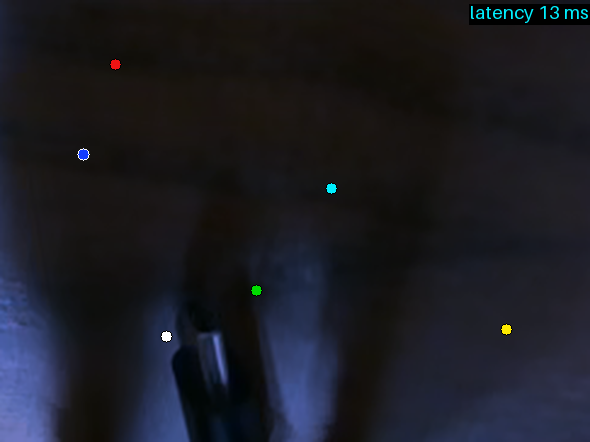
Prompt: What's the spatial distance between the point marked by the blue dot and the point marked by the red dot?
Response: 0.4 inches

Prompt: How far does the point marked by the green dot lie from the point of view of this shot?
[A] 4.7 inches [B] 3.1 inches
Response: B

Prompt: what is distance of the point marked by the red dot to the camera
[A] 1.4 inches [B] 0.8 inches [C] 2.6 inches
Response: C

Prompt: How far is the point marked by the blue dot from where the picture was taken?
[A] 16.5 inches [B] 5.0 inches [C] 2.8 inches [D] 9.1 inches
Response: C

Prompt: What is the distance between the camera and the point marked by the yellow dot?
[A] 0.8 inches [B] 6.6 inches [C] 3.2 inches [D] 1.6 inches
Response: C

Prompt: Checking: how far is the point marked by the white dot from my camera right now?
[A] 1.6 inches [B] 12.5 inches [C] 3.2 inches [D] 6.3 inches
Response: C

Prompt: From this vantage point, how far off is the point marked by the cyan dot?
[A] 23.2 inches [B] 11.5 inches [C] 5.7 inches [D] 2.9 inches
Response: D

